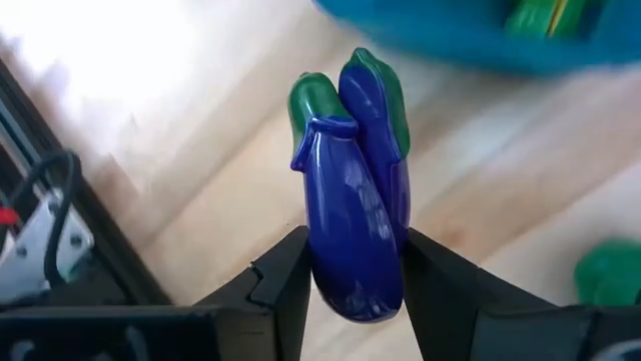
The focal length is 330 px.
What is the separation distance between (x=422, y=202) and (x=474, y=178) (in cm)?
3.7

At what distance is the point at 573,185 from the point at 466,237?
0.240 feet

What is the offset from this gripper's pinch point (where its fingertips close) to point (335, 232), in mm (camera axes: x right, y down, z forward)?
(-7, -7, -25)

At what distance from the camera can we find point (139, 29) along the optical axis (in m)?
0.24

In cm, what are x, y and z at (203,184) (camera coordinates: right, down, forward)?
(-9.3, 0.0, 25.4)

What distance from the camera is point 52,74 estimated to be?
10.39 inches

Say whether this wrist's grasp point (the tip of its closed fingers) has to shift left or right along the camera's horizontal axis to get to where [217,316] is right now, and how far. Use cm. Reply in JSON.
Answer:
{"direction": "left", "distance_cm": 2.2}

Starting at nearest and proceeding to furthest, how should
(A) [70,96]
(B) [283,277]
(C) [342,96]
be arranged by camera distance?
(B) [283,277], (C) [342,96], (A) [70,96]

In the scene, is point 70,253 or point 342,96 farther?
point 70,253

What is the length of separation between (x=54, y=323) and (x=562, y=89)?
25.2cm

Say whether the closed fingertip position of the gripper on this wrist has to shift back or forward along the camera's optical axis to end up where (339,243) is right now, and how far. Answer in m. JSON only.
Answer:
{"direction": "back", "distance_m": 0.025}

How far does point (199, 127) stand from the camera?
0.25m

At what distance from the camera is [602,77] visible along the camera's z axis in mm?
194

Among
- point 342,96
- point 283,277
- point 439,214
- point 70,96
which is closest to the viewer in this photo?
point 283,277

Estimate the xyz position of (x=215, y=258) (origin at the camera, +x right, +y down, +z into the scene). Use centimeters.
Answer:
(-8.7, 5.9, 26.2)

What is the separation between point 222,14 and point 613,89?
10.13 inches

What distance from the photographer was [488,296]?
0.06 m

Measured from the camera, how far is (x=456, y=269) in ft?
0.24

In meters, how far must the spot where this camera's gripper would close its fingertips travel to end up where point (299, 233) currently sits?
0.02

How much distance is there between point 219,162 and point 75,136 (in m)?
0.13

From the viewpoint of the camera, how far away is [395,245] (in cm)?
8.6

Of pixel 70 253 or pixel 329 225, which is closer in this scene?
pixel 329 225

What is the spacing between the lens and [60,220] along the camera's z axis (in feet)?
0.81

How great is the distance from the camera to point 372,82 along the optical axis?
0.286ft

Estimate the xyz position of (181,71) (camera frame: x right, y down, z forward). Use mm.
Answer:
(-107, -85, 243)

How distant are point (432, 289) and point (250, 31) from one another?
0.22 m

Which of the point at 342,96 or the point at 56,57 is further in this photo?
the point at 56,57
